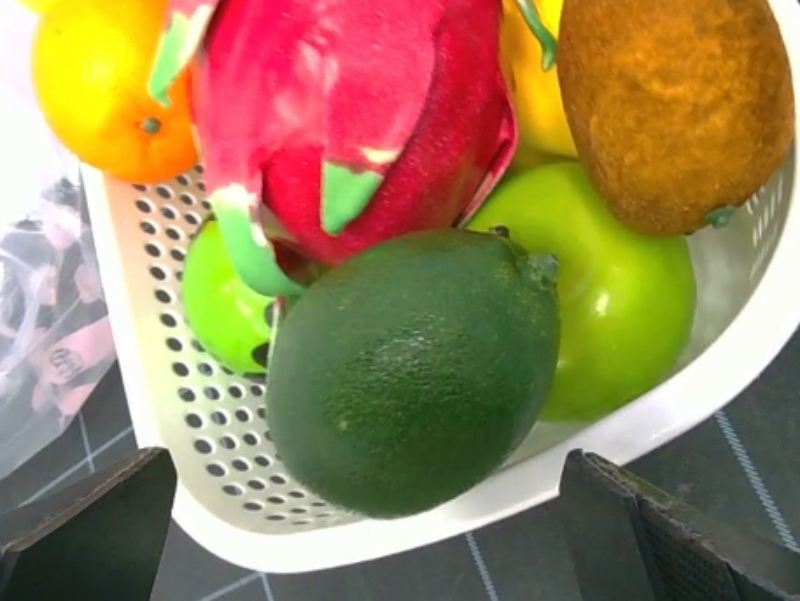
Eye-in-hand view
**Question:** Compared with the left side of the image, does the right side show less or more of the green apple?
A) more B) less
**Answer:** A)

**Question:** To crop the green apple out of the photo while keeping the dragon fruit at (342, 95), which edge should you trim from: top or bottom?
A) top B) bottom
**Answer:** B)

**Question:** If the image were rotated 90 degrees counterclockwise, would the green apple be above or below the dark green fruit at (410, 395)?
A) above B) below
**Answer:** A)

